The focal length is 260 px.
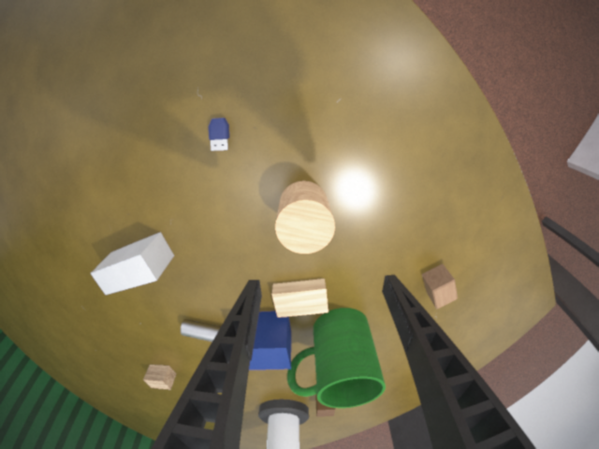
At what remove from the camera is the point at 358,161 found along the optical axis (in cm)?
21.3

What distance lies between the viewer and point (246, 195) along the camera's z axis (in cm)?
22.5

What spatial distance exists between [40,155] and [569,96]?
6.302 ft

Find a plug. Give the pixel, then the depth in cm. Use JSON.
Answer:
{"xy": [219, 134], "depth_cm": 19.3}

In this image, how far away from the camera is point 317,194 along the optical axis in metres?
0.197

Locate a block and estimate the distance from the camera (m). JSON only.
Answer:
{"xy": [299, 297], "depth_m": 0.254}

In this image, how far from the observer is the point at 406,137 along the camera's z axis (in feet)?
0.668

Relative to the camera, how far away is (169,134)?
0.200m

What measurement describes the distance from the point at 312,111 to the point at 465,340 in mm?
385

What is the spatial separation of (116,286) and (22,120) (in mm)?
247

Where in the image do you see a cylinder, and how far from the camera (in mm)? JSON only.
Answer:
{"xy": [304, 218], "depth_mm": 184}

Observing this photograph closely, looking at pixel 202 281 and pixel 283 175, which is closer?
pixel 283 175

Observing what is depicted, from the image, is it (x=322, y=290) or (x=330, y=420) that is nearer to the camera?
(x=322, y=290)

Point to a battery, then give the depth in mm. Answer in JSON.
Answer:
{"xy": [198, 329], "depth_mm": 277}

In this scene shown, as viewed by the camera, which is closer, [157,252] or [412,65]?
[412,65]

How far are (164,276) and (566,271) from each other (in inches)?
69.98

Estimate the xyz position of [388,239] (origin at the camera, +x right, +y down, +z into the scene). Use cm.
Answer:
(8.7, 1.5, 24.6)

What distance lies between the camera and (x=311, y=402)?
38.2 centimetres

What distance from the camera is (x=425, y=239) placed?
24.6 centimetres

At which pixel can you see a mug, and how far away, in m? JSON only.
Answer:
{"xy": [342, 361], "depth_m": 0.217}

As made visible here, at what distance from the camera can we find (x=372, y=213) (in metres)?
0.234

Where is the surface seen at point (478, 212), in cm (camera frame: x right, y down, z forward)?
(18.9, -1.2, 23.4)
